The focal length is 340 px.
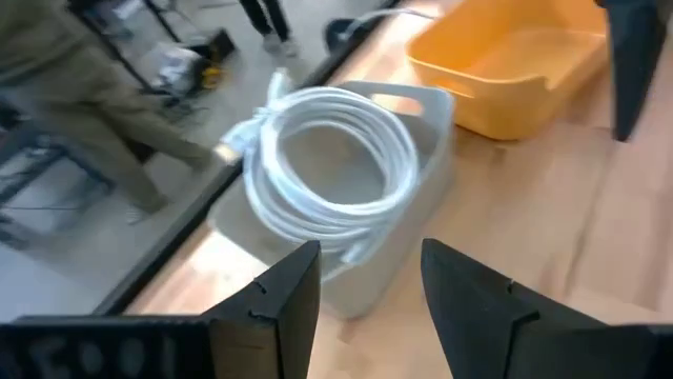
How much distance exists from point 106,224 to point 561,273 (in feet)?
8.81

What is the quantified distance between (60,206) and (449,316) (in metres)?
3.42

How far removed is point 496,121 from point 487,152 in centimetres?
3.5

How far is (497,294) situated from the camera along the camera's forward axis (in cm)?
6.8

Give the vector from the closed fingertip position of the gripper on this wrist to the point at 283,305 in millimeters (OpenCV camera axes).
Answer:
(-21, 3, -44)

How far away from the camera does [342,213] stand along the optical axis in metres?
0.25

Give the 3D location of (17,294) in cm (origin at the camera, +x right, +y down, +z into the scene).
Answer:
(-200.5, 62.9, 210.0)

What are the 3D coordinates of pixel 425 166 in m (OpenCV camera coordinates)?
(0.081, -0.025, 0.321)

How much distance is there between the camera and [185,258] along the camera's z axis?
1.268ft

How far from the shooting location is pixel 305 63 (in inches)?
106.00

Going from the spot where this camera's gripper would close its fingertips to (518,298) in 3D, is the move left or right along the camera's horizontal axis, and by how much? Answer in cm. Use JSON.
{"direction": "right", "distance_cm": 2.5}

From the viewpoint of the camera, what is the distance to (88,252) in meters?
2.15

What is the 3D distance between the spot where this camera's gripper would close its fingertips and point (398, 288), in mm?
178

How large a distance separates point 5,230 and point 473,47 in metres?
3.55

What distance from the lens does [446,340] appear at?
3.42 inches

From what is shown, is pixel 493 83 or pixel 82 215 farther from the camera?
pixel 82 215

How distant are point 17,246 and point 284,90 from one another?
10.619 ft

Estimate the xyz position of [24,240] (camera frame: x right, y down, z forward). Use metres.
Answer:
(-2.353, 0.355, 2.520)

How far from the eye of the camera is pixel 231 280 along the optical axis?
1.120ft

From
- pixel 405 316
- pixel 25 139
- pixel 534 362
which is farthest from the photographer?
pixel 25 139

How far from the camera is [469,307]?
0.07 m

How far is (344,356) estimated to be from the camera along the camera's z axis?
0.25 meters

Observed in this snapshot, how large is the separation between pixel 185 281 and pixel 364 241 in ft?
0.69

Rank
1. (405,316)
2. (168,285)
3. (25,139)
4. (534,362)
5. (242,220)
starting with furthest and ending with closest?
(25,139), (168,285), (242,220), (405,316), (534,362)

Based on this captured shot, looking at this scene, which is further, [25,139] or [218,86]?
[218,86]

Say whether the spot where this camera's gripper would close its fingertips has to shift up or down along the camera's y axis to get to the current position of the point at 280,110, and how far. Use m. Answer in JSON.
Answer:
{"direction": "up", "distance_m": 0.090}
